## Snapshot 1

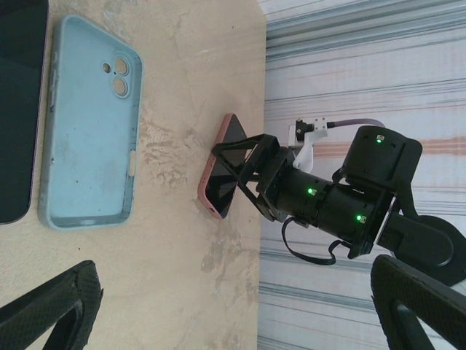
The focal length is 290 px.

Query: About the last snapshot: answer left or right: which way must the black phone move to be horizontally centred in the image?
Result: right
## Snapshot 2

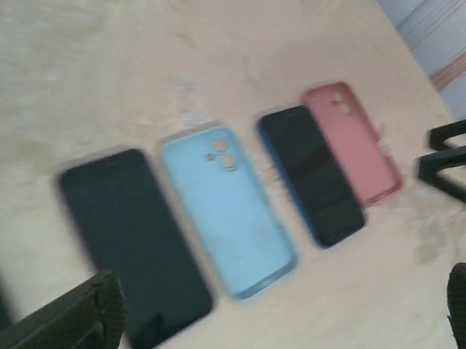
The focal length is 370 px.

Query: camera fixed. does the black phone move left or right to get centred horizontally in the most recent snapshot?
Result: right
